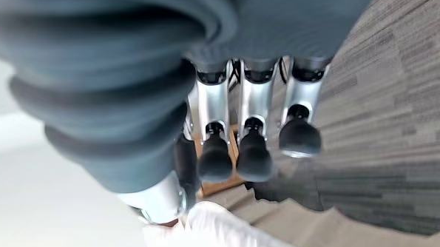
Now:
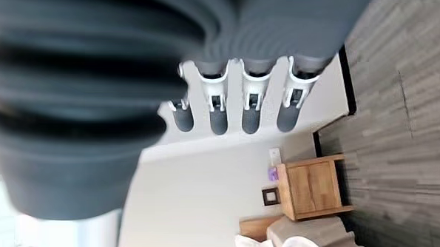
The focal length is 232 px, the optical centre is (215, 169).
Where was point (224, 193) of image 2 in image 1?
hidden
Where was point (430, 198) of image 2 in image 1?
hidden
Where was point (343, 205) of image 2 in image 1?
hidden
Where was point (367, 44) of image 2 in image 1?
hidden
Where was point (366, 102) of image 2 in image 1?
hidden
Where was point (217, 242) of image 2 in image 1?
[124, 240]
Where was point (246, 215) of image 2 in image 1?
hidden
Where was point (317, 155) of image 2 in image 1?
hidden
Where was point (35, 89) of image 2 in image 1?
moved
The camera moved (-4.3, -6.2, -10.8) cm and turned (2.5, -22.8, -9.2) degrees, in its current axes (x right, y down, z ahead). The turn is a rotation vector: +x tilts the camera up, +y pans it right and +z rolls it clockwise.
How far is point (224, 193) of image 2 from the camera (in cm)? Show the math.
Same point in image 1: hidden, so can't triangulate
Estimated depth: about 163.1 cm
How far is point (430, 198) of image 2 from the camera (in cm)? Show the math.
Same point in image 1: hidden, so can't triangulate
Estimated depth: about 77.9 cm
